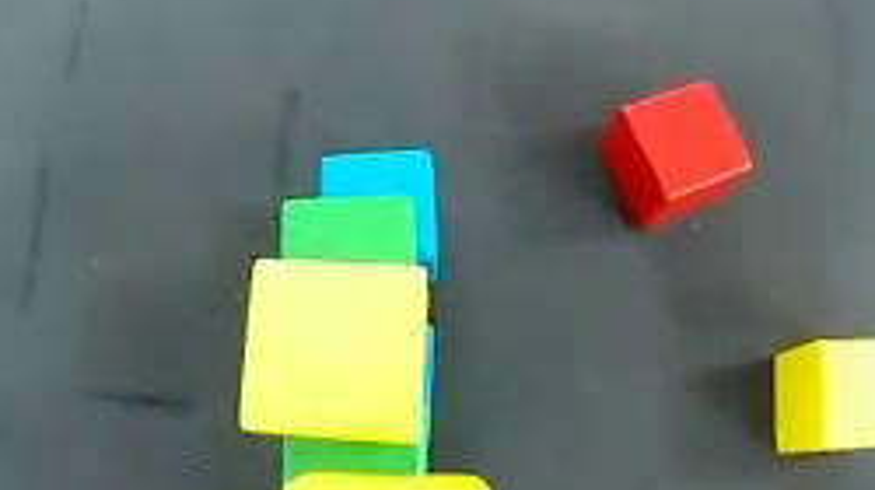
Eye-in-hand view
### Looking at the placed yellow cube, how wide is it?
approximately 3.0 cm

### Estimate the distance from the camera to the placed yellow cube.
approximately 12.3 cm

